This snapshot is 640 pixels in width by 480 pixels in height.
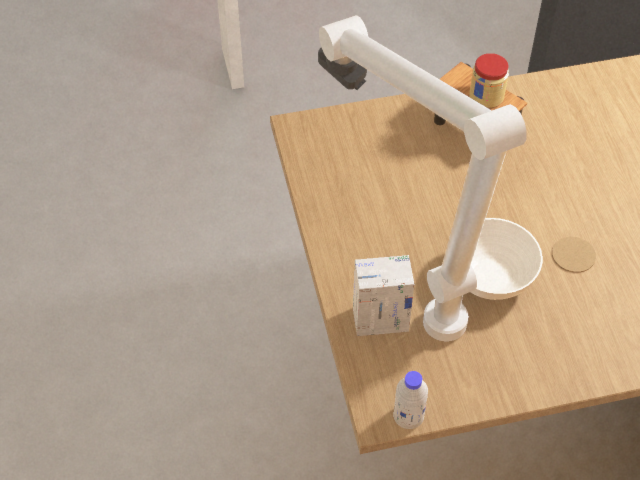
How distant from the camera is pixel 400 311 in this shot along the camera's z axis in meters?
2.117

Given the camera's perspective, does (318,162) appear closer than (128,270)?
Yes

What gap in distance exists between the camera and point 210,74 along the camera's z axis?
3582mm

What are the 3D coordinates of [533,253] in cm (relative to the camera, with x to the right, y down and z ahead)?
(42.1, 2.7, 223.0)

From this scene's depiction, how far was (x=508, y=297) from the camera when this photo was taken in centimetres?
216.8

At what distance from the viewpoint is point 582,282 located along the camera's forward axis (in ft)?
7.371

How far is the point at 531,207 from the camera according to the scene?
2.361m

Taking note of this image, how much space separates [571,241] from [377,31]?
1.590 m

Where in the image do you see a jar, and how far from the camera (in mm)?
(489, 80), 2311 mm

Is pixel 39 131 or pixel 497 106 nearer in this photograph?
pixel 497 106

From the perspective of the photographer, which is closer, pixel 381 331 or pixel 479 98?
pixel 381 331

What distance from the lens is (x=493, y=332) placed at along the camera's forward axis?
2176 mm

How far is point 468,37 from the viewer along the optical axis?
145.00 inches

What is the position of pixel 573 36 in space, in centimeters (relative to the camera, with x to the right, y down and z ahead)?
(74.6, -59.9, 332.2)

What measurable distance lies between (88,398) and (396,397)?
1.151 metres

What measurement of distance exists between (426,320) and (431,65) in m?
1.623

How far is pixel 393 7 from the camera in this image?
12.368ft

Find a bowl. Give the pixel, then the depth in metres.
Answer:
(505,260), 2.271 metres

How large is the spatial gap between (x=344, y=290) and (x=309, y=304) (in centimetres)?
82.9
